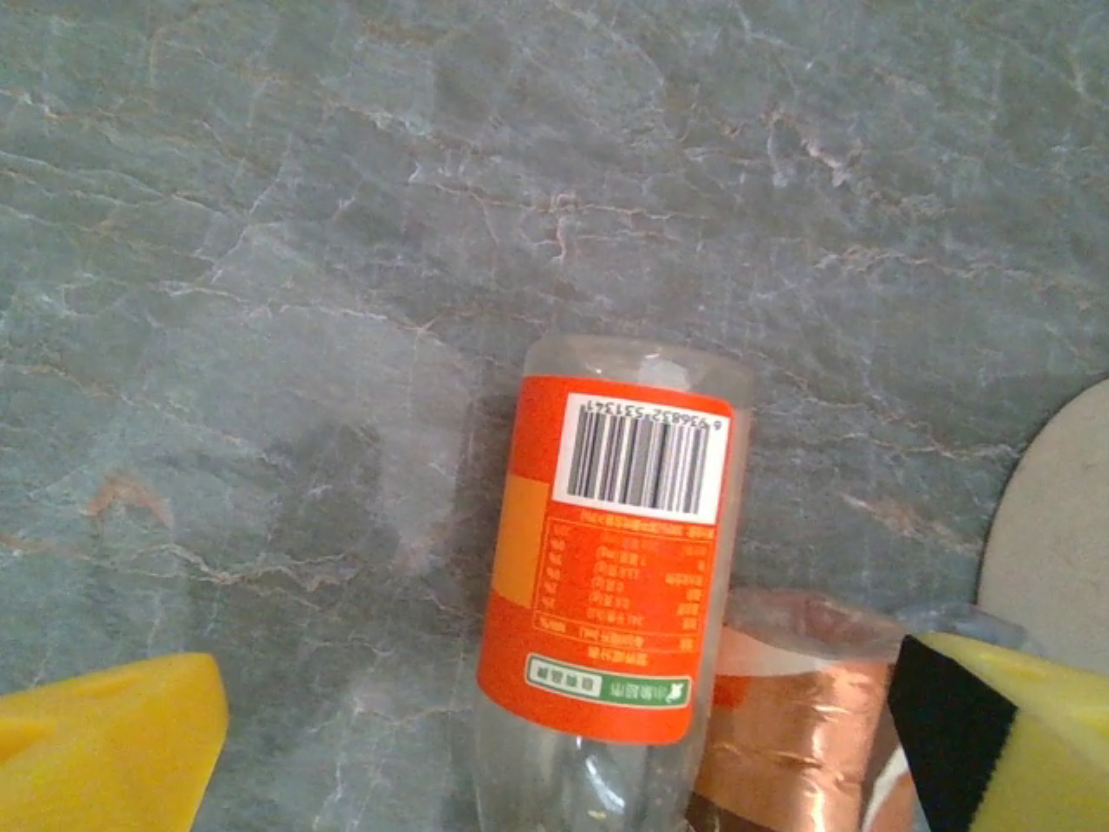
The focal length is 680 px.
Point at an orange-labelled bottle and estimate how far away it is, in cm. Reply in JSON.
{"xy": [610, 555], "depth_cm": 14.5}
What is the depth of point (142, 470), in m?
0.17
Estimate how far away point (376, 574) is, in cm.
18.5
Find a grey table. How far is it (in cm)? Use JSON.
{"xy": [260, 260], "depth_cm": 18.2}
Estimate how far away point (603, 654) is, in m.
0.14
